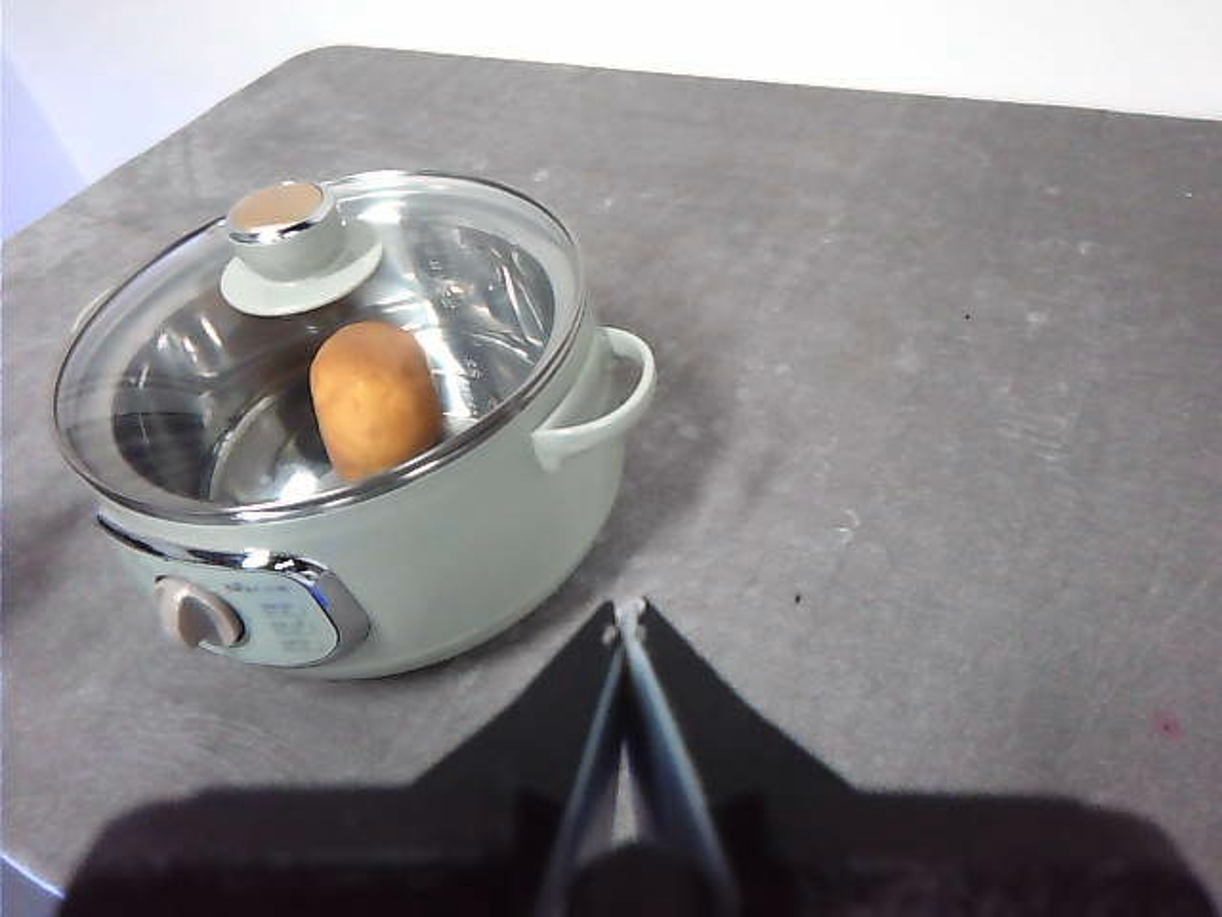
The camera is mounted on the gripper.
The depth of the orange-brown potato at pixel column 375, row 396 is 407 mm.
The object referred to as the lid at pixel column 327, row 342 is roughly 235 mm long.
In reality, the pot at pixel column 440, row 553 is 220 mm wide.
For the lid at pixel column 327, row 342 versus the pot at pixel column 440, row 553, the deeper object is the lid.
